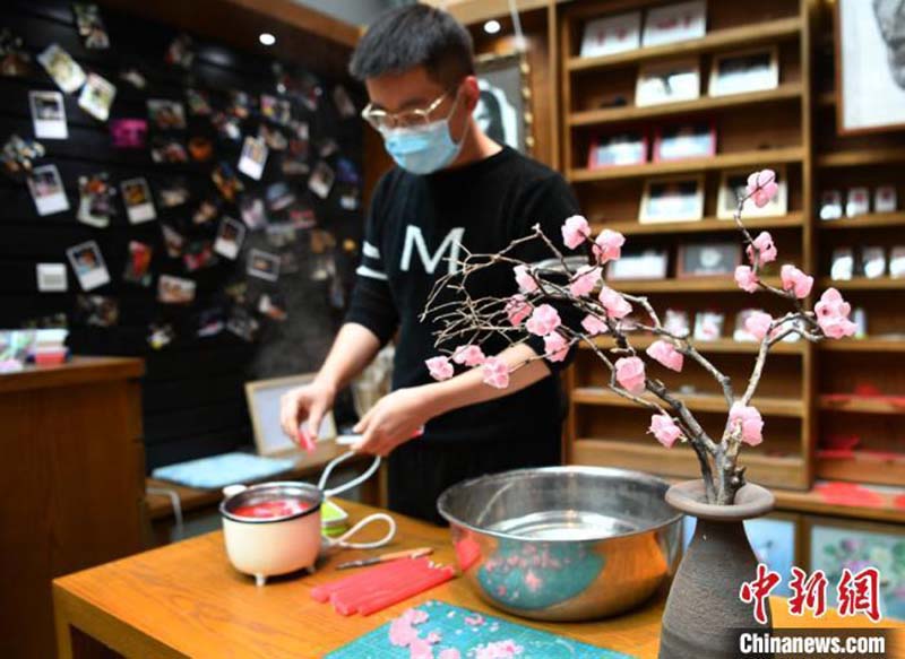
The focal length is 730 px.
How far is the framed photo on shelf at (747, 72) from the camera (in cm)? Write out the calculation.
Opposite edges: (708, 77), (779, 68)
Physical size ≈ 26.8 cm
Size in pixels = √((779 − 708)² + (77 − 68)²) = 72 px
Distance = focal length × physical size ÷ size in pixels = 730 × 26.8 ÷ 72 = 271.7 cm
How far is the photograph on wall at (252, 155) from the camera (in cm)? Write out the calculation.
Opposite edges: (260, 136), (248, 177)
Physical size ≈ 18.4 cm
Size in pixels = √((260 − 248)² + (177 − 136)²) = 43 px
Distance = focal length × physical size ÷ size in pixels = 730 × 18.4 ÷ 43 = 312.4 cm
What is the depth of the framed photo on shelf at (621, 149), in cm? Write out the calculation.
Opposite edges: (588, 153), (648, 148)
Physical size ≈ 25.5 cm
Size in pixels = √((648 − 588)² + (153 − 148)²) = 60 px
Distance = focal length × physical size ÷ size in pixels = 730 × 25.5 ÷ 60 = 310.2 cm
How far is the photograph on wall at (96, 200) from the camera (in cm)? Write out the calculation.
Opposite edges: (96, 172), (96, 227)
Physical size ≈ 19.6 cm
Size in pixels = 227 − 172 = 55 px
Distance = focal length × physical size ÷ size in pixels = 730 × 19.6 ÷ 55 = 260.1 cm
